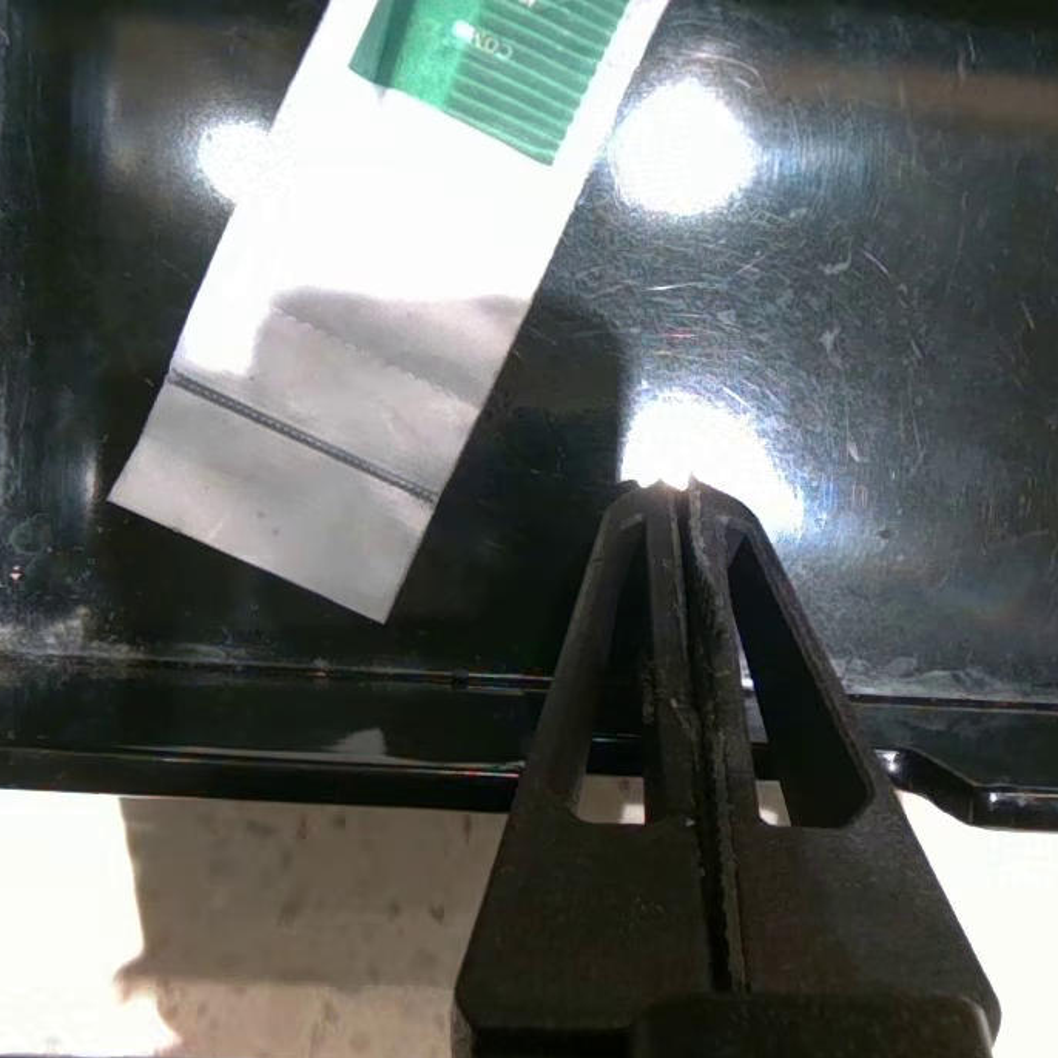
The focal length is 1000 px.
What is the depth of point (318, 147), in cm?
13.3
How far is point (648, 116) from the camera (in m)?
0.134
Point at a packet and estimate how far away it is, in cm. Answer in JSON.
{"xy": [377, 293], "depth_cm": 13.5}
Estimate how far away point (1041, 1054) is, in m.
0.146
